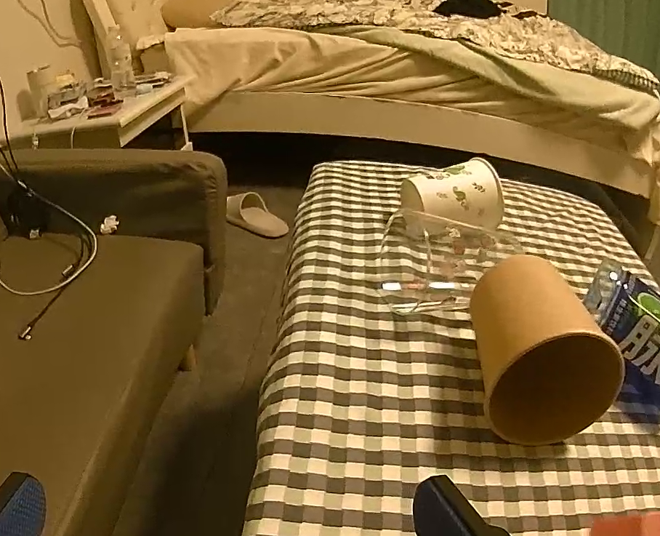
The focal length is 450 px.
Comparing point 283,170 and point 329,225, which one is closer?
point 329,225

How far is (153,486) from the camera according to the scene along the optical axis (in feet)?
2.25

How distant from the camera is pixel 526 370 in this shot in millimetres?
267

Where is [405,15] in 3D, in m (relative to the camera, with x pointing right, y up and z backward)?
(0.302, 0.866, -1.351)

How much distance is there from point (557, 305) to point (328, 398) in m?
0.14

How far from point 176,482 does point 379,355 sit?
1.988ft

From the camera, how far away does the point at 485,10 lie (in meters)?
1.73

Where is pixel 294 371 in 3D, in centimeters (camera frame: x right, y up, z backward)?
(-2.2, -6.3, -27.0)

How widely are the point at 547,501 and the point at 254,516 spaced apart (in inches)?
6.49

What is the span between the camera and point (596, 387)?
230 mm

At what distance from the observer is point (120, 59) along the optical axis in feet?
3.87

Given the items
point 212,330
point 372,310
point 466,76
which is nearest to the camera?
point 372,310

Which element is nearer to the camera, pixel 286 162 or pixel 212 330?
pixel 212 330

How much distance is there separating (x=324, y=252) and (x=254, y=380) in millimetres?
615

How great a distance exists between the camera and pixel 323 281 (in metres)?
0.34

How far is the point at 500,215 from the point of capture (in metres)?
0.40

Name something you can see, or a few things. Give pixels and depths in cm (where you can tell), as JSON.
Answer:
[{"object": "blue snack bag", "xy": [653, 348]}, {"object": "white printed paper cup", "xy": [456, 191], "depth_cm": 38.5}, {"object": "brown paper cup", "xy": [544, 355]}, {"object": "clear glass vessel", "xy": [435, 268]}]

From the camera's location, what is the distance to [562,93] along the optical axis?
1218 millimetres
